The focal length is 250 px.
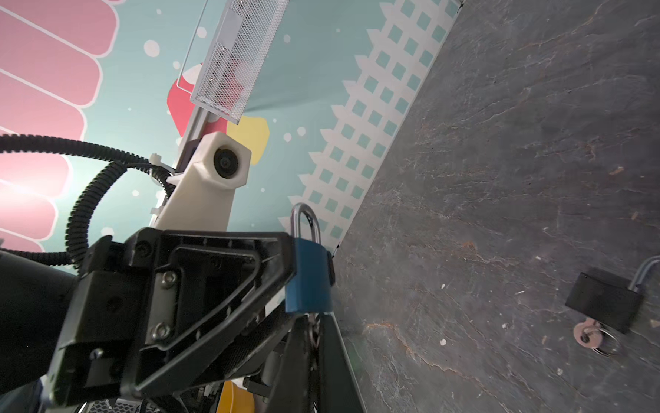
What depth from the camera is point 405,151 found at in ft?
1.720

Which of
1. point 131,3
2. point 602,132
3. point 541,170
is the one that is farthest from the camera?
point 131,3

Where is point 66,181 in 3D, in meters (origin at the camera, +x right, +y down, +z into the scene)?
(-0.589, -0.053, 0.515)

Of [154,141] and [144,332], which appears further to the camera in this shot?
[154,141]

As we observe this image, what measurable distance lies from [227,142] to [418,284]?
315mm

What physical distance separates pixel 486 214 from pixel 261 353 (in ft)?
0.985

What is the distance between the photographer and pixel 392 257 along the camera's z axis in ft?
1.443

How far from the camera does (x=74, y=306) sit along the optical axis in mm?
105

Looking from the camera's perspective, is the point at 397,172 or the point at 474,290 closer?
the point at 474,290

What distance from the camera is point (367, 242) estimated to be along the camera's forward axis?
0.524 metres

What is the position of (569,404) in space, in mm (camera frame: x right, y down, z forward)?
(176, 136, 204)

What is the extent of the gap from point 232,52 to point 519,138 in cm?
43.3

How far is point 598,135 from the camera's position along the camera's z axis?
24.5cm

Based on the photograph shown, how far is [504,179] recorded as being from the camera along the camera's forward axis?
31.1 centimetres

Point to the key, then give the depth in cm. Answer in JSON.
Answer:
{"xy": [313, 335], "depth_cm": 8.4}

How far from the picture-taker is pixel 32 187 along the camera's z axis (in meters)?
0.502

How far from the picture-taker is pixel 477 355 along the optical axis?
270mm

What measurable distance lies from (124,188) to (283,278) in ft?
2.144
